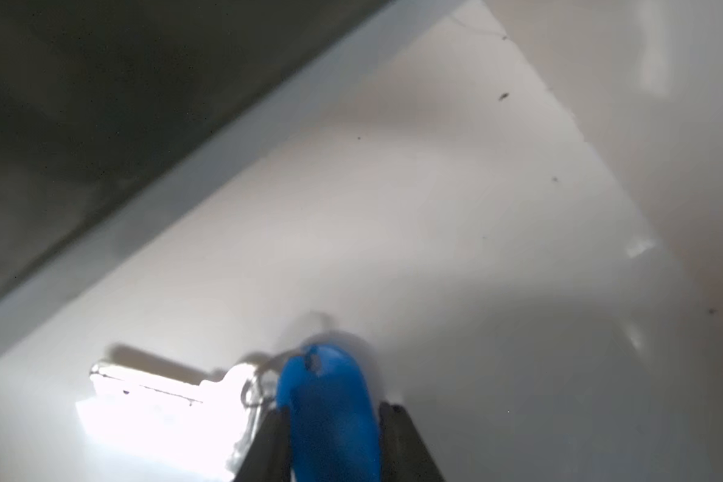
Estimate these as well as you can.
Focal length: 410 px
### Does the extended centerline of the gripper come within 0.03 meters of the blue tag?
yes

### camera to the blue tag distance pls
A rough figure will do. Tell me briefly.
Approximately 0.09 meters.

